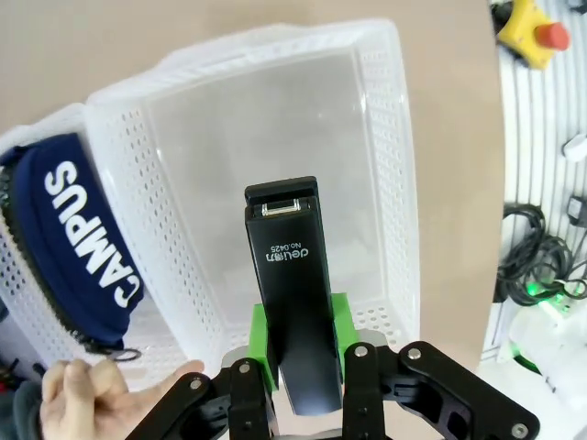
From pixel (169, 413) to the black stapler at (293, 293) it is 6.7 centimetres.
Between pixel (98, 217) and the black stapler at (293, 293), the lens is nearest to the black stapler at (293, 293).
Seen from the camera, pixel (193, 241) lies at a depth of 31.9 centimetres.
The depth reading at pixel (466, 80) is 27.7 centimetres.
